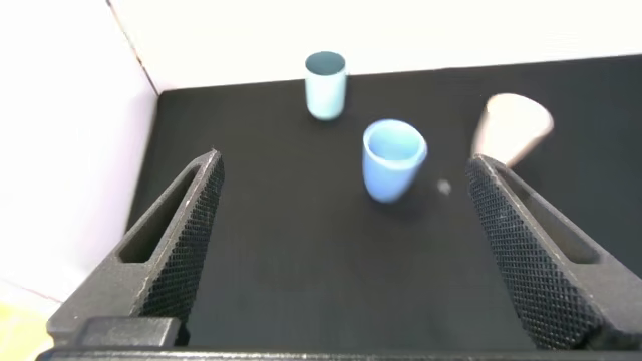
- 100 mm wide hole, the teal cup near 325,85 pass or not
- Yes
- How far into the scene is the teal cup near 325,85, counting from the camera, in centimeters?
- 50.8 cm
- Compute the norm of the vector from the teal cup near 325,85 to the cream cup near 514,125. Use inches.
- 10.7 in
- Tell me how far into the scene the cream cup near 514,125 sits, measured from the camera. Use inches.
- 16.8 in
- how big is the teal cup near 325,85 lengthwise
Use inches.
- 4.5 in
